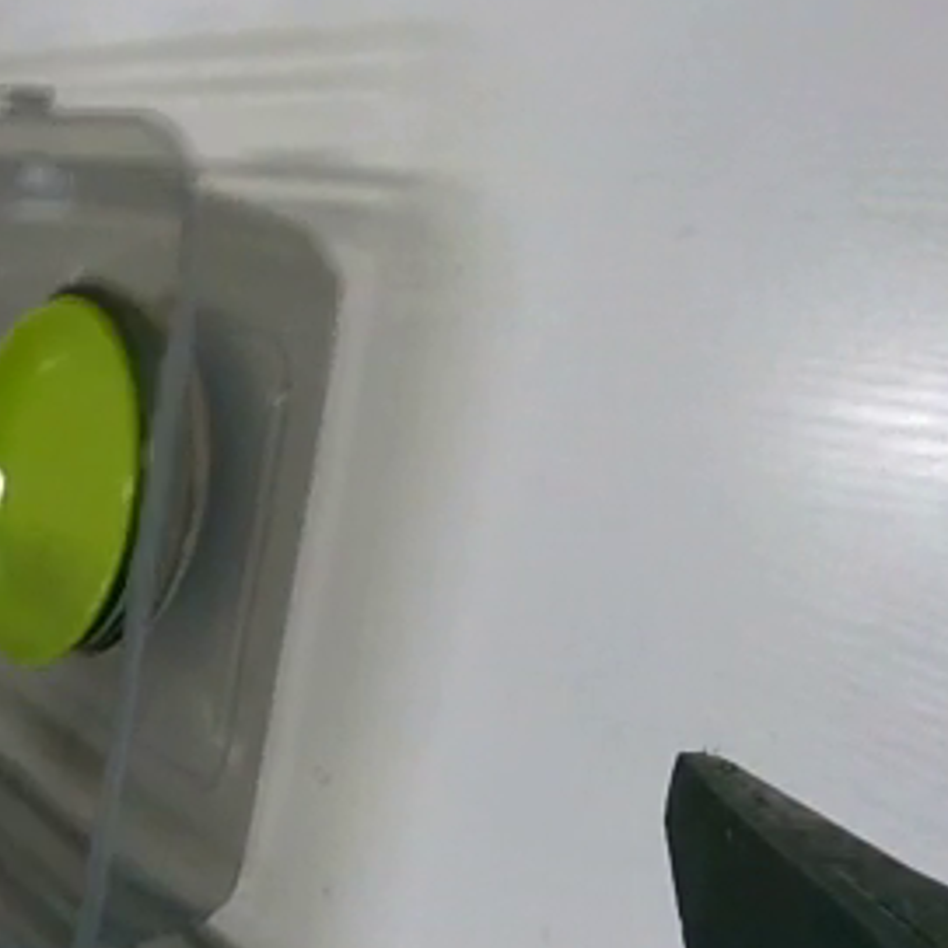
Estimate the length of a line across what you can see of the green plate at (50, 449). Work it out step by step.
Actual span ≈ 15.1 cm
Opposite edges: (31, 663), (64, 294)
Span in pixels = √((64 - 31)² + (663 - 294)²) = 370 px
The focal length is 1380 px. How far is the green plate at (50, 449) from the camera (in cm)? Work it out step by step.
Distance = focal length · actual span / span in pixels = 1380 · 15.1 / 370 = 56.3 cm
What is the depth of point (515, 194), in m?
0.422
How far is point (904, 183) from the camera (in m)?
0.322
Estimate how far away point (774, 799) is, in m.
0.125
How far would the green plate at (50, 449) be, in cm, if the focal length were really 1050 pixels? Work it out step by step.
Distance = focal length · actual span / span in pixels = 1050 · 15.1 / 370 = 42.9 cm
